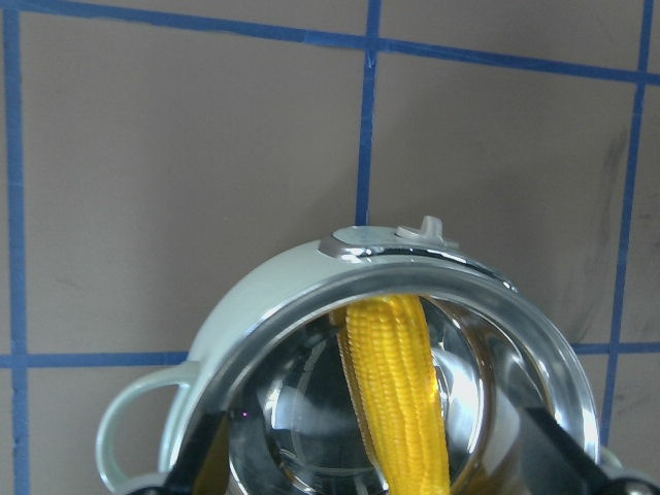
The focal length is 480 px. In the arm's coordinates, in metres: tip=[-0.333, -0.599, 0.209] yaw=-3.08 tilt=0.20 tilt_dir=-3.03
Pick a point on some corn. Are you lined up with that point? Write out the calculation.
Corn: at (384, 339)
Going straight down, the gripper lands at: (295, 298)
Offset right in the image ≈ 0.043 m
Offset up in the image ≈ -0.009 m
Image right, in the arm's axes = (cos(yaw), sin(yaw)) = (cos(-3.08), sin(-3.08)) = (-0.998, -0.062)
Image up, in the arm's axes = (-sin(yaw), cos(yaw)) = (0.062, -0.998)
Move = offset right × image right + offset up × image up = 0.043 × (-0.998, -0.062) + (-0.009) × (0.062, -0.998) = (-0.043, 0.006) m
Goal = tip + move = (-0.333, -0.599) + (-0.043, 0.006) = (-0.376, -0.593) m
Length of the move = √((-0.043)² + 0.006²) = 0.043 m
Lined up (within 0.02 m)? 0.043 ≥ 0.02, so no
